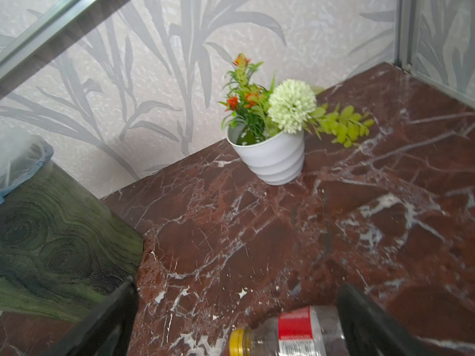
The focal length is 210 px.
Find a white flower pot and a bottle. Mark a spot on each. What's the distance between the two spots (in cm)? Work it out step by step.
White flower pot: at (273, 158), depth: about 32.5 cm
Bottle: at (304, 332), depth: about 18.8 cm
Offset across the image: about 15.8 cm
Depth offset = 32.5 - 18.8 = 13.7 cm
Straight-line distance = sqrt(offset across the image^2 + depth offset^2) = sqrt(15.8^2 + 13.7^2) = 20.9 cm
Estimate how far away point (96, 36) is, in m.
0.451
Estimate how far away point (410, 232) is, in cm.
25.0
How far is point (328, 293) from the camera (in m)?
0.249
